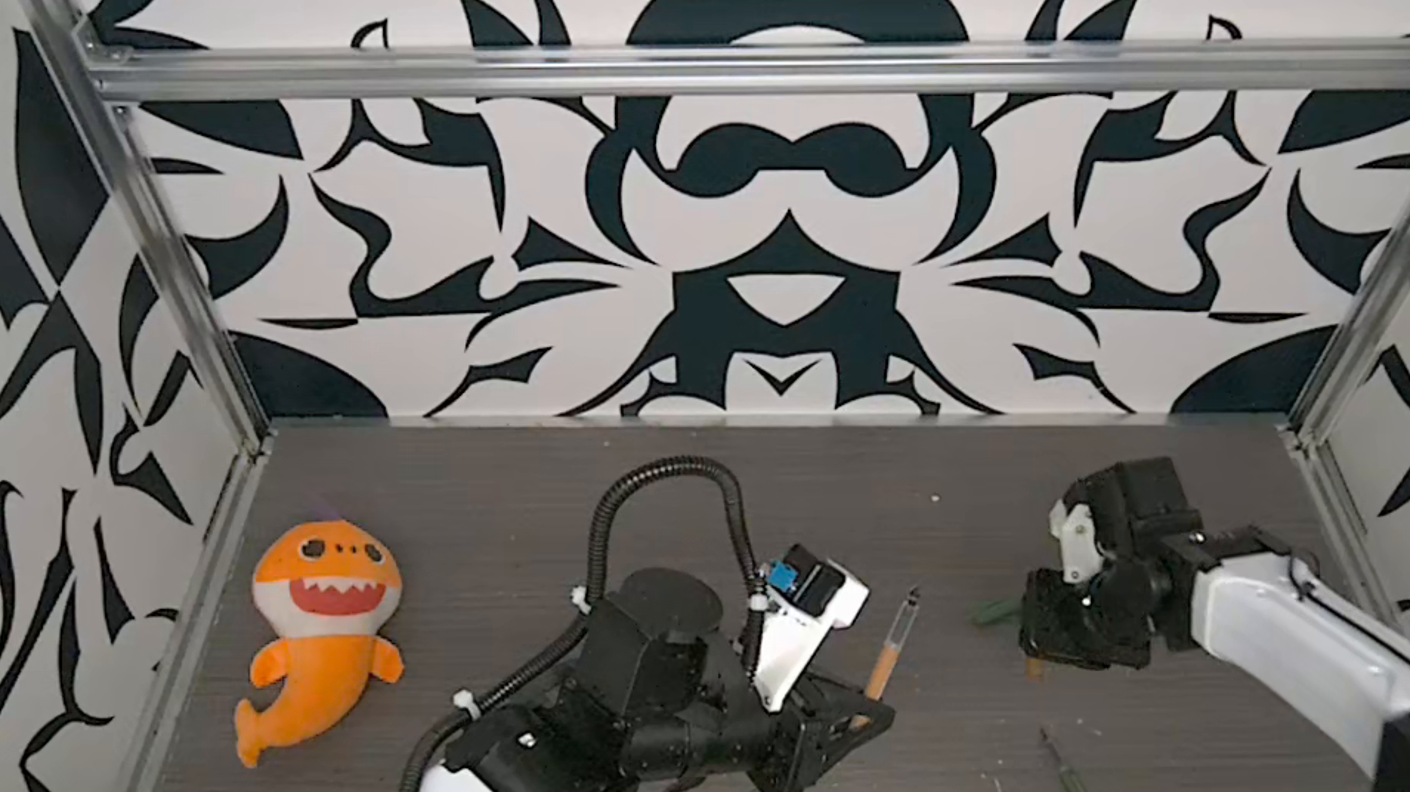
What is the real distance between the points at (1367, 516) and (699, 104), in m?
0.83
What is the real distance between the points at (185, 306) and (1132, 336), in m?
0.99
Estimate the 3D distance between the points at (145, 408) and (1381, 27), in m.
1.18
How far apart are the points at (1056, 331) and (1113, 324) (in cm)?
6.0
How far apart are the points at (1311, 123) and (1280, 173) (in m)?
0.06
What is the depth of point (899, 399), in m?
1.27
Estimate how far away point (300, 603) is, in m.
0.98
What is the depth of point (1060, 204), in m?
1.10
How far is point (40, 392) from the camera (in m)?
0.92
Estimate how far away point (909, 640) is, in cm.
70.7
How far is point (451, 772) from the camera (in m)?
0.55
